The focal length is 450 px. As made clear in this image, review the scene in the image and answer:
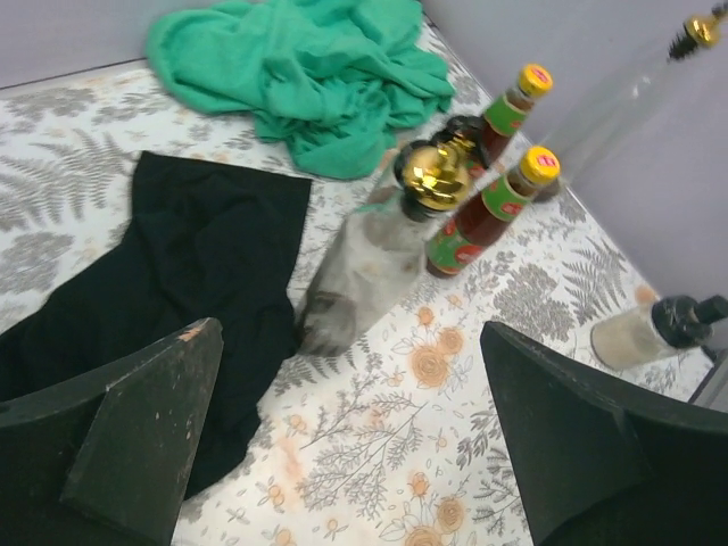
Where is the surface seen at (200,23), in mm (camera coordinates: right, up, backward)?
(-182, 300, -522)

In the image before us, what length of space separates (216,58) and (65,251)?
269 millimetres

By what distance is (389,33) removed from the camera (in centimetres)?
61.7

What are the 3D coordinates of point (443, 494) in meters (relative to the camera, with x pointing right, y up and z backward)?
(0.084, -0.206, -0.422)

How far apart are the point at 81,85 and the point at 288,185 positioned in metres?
0.25

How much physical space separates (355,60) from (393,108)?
2.91 inches

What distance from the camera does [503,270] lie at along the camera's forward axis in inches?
21.99

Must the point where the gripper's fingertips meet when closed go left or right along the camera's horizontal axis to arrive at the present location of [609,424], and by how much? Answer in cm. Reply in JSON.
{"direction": "right", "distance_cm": 4.5}

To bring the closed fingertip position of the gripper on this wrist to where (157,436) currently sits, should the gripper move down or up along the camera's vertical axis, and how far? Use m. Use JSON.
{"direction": "down", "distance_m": 0.020}

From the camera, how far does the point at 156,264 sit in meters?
0.37

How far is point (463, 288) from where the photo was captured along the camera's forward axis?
0.53 m

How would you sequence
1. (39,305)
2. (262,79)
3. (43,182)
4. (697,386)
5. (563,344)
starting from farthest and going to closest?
(697,386) > (563,344) > (262,79) > (43,182) > (39,305)

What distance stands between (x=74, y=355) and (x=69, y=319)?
2.8cm

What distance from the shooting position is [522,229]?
1.961 ft

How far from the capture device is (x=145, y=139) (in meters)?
0.48

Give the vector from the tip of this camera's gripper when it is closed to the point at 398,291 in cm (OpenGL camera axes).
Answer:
(3.0, 0.8, -14.6)

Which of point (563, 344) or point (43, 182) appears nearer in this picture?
point (43, 182)

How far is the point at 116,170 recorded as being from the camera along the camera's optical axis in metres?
0.45

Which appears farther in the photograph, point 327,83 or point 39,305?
point 327,83

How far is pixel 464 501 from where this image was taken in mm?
425

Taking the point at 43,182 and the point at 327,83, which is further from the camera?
the point at 327,83

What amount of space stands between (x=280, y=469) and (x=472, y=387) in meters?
0.22

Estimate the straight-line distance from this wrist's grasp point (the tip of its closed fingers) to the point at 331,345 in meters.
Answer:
0.26

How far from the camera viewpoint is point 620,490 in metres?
0.07

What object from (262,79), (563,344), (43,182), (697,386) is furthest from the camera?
(697,386)

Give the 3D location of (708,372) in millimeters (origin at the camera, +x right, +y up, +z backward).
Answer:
(481, -130, -600)

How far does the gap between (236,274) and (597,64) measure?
567 mm
